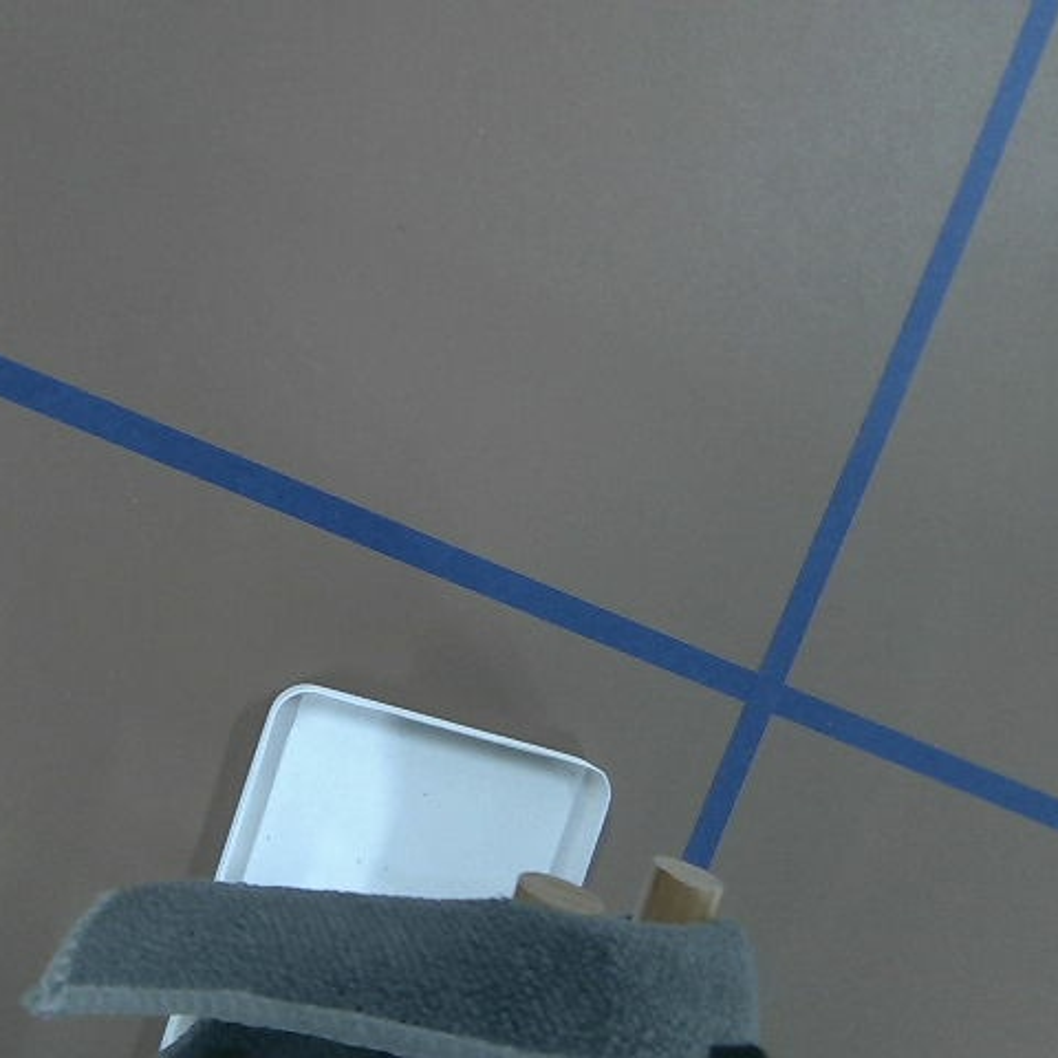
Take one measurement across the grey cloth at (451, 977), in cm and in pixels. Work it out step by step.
Physical size ≈ 12.5 cm
Opposite edges: (56, 954), (754, 996)
Size in pixels = √((754 − 56)² + (996 − 954)²) = 699 px
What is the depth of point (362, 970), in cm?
16.2
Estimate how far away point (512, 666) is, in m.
0.31
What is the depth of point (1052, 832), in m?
0.35
